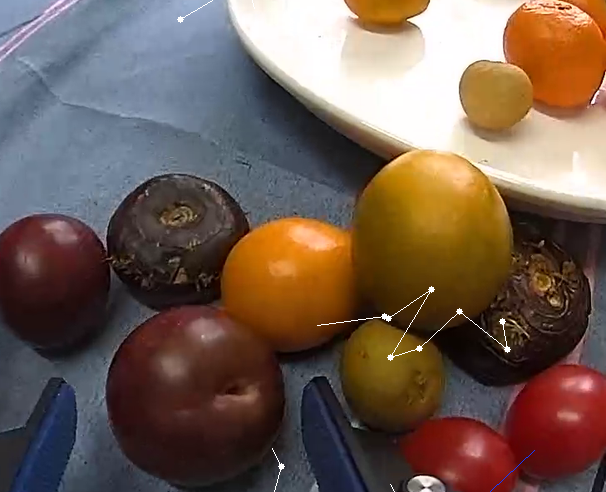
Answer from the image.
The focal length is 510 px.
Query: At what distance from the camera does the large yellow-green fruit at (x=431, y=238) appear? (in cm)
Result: 10.2 cm
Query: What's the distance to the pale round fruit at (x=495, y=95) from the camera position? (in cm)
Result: 16.6 cm
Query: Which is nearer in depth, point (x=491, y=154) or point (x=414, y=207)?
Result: point (x=414, y=207)
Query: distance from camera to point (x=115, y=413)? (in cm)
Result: 10.2 cm
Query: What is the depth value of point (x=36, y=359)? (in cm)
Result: 13.7 cm
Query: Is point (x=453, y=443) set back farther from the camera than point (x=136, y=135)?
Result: no
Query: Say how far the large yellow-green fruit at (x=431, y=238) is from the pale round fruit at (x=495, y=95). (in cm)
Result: 9.2 cm
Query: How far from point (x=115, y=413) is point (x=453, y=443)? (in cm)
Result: 7.4 cm
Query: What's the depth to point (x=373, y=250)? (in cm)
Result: 10.8 cm
